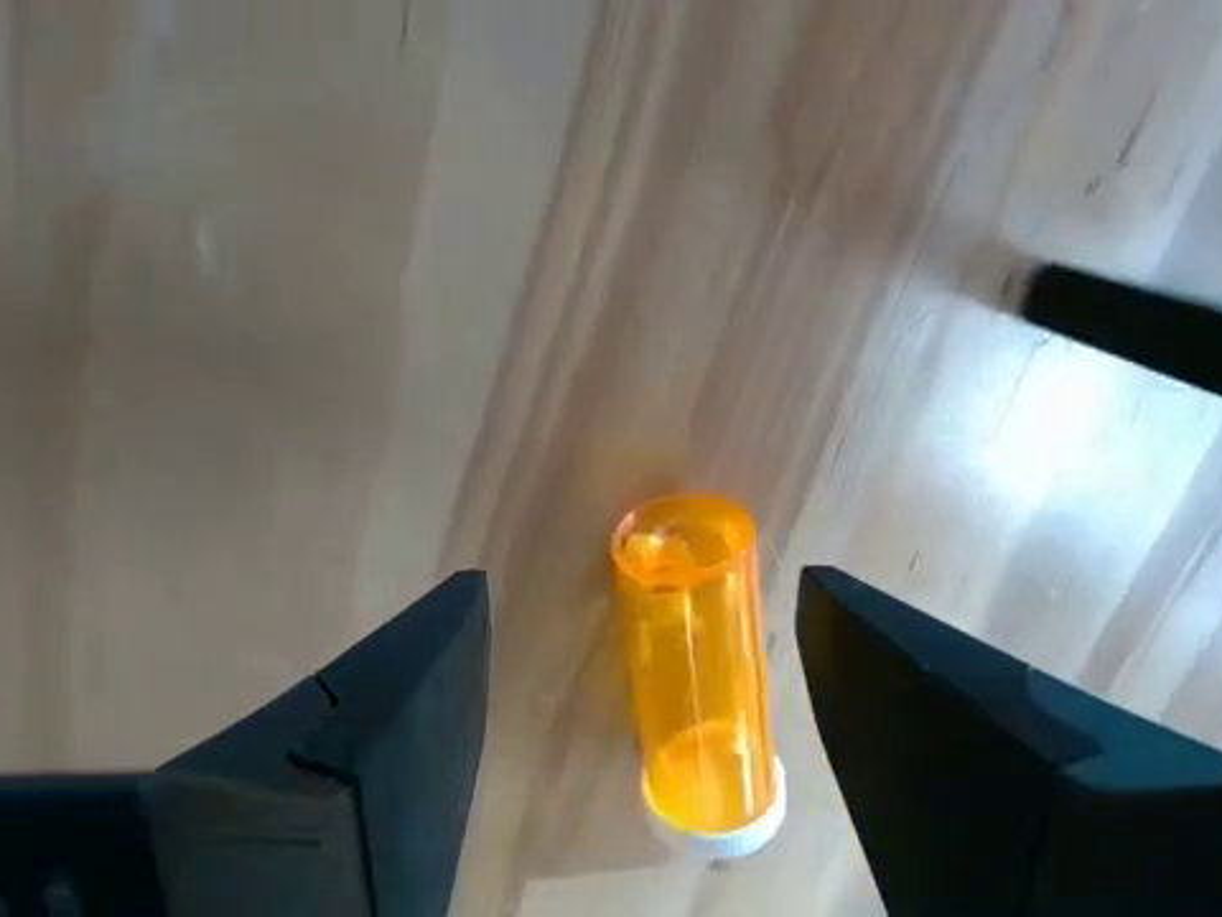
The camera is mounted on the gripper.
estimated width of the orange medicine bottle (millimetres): 23
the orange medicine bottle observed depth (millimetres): 137
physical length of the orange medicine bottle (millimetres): 67
